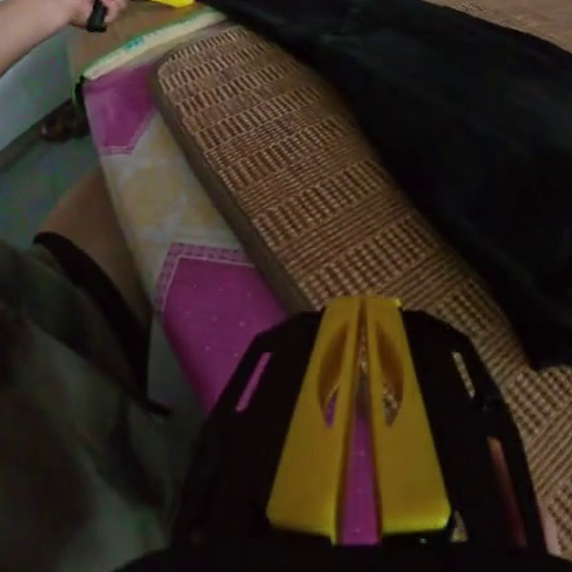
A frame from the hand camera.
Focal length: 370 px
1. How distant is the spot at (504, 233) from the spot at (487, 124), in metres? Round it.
About 0.16 metres
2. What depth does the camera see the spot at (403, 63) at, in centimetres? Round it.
About 46 centimetres
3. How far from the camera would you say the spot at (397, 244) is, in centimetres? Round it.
About 36 centimetres
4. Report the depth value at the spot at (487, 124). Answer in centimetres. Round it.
About 37 centimetres
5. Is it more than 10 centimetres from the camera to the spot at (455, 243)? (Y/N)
Y
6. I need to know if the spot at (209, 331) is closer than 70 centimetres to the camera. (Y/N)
Y
